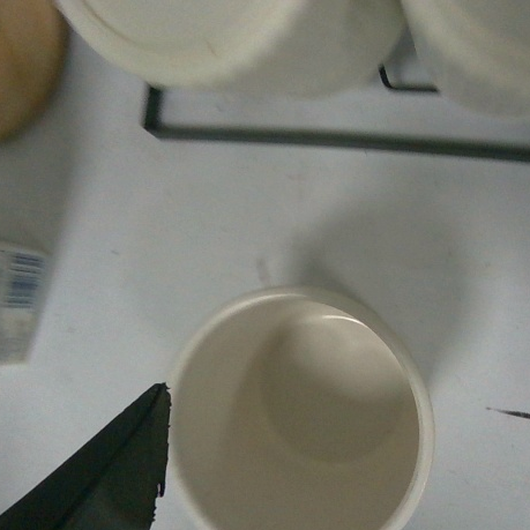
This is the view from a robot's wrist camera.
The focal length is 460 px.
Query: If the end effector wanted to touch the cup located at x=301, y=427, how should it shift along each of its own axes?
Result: left by 9 mm; down by 109 mm; forward by 88 mm
